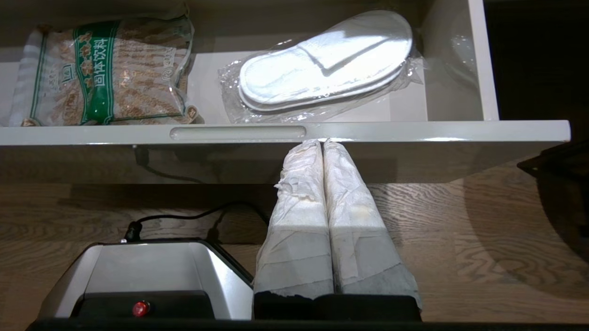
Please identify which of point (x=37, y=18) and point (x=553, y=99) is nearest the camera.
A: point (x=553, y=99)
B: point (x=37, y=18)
B
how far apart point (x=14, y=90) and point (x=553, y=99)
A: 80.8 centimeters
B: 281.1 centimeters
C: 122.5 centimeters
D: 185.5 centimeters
C
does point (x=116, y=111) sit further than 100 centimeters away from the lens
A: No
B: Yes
A
